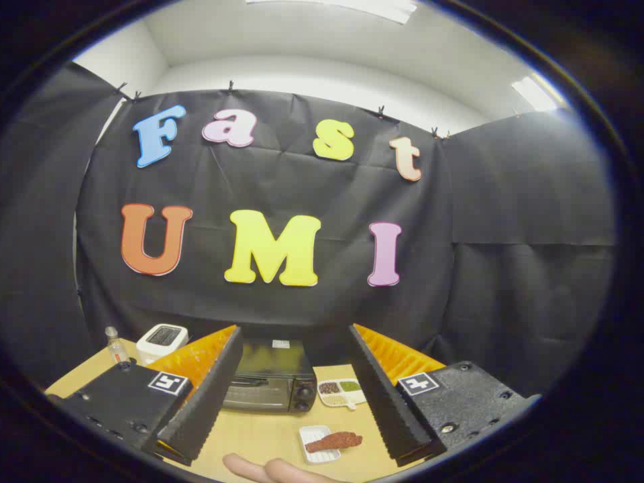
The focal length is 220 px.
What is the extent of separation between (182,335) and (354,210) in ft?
2.737

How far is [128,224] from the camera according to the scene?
0.585 m

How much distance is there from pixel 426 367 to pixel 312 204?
2.628 feet

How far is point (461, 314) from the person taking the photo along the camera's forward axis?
0.846 m

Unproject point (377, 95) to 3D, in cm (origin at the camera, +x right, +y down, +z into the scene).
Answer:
(39.5, -107.5, 104.1)

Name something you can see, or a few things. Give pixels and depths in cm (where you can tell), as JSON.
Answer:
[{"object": "small white tray", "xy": [323, 457]}, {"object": "black toaster oven", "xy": [269, 385], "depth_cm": 34.9}, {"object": "worktop", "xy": [258, 435]}]

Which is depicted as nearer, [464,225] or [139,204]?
[139,204]

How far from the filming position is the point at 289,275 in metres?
0.780

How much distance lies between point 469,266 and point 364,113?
106.7cm

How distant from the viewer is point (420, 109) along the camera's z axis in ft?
3.771

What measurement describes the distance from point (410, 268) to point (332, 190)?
1.720 feet

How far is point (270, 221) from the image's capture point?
2.579ft

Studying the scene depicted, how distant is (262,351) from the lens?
1.599 feet

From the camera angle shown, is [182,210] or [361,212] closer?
[182,210]

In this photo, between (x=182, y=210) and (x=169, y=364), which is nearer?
(x=169, y=364)

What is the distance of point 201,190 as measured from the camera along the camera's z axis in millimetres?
702

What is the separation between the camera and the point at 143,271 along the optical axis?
59.8 centimetres

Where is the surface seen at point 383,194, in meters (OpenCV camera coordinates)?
(0.280, -0.240, 0.929)
